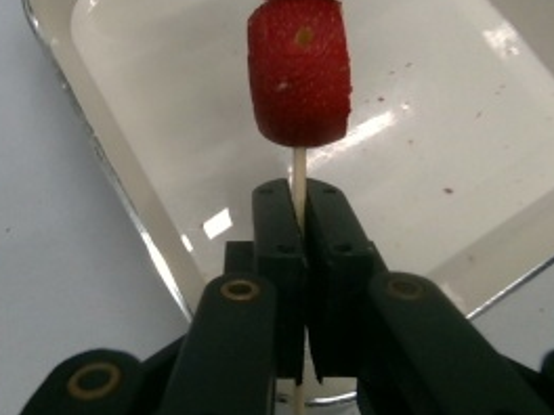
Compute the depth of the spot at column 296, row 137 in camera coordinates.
0.085 m
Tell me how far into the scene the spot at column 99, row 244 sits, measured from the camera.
0.118 m
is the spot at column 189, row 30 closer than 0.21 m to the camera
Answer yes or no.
yes
